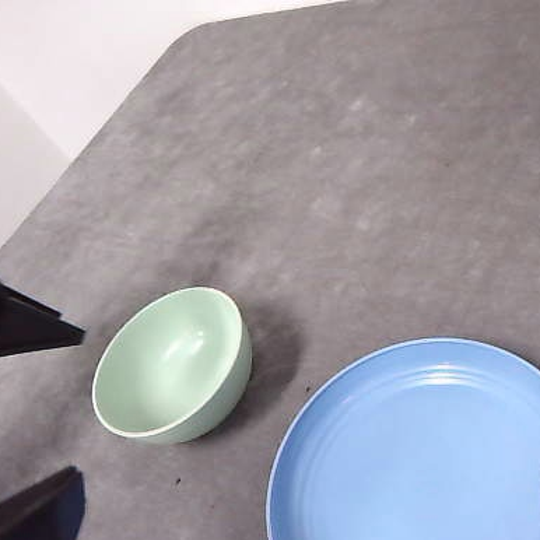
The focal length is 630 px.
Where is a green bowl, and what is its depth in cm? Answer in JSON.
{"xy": [174, 370], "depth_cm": 55.7}
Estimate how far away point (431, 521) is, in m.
0.38
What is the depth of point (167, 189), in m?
0.75
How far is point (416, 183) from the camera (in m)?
0.57
